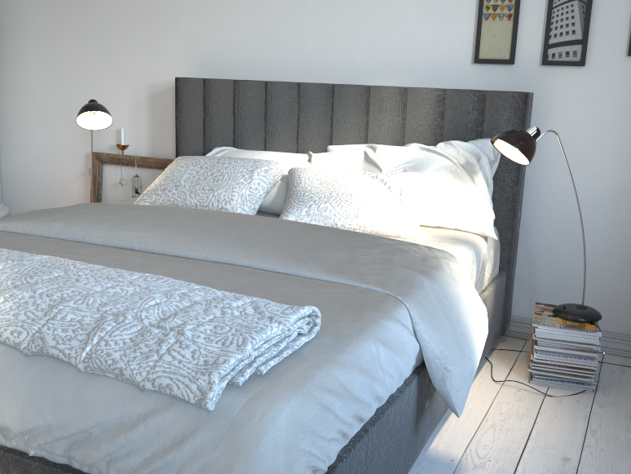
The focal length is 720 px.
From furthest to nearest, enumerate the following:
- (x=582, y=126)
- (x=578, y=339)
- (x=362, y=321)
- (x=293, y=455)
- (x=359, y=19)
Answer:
(x=359, y=19)
(x=582, y=126)
(x=578, y=339)
(x=362, y=321)
(x=293, y=455)

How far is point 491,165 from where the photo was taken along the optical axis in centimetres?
285

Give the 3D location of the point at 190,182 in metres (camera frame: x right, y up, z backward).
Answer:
(-0.48, 0.21, -2.77)

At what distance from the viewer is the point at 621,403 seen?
2.50 m

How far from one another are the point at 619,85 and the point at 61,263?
2.21 metres

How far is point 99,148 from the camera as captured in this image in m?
3.99

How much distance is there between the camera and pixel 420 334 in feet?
5.97

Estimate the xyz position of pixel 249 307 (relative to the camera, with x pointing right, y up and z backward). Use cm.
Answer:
(-13, -14, -147)

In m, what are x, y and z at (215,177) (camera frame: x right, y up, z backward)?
(-0.38, 0.23, -2.75)

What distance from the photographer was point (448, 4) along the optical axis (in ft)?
10.0

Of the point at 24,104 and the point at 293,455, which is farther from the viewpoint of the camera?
the point at 24,104

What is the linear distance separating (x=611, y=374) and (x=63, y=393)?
7.10 feet

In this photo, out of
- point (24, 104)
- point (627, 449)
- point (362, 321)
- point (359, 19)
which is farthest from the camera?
point (24, 104)

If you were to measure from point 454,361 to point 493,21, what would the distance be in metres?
1.70

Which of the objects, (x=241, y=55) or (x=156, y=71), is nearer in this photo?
(x=241, y=55)

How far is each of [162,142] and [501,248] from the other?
1857mm

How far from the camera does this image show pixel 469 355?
6.36 ft

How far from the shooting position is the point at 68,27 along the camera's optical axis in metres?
3.94

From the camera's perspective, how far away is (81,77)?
3.96 meters

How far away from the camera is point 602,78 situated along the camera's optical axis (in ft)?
9.36

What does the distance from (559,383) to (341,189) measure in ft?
3.50

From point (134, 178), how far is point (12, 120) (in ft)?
3.10

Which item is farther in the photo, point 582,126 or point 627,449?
point 582,126
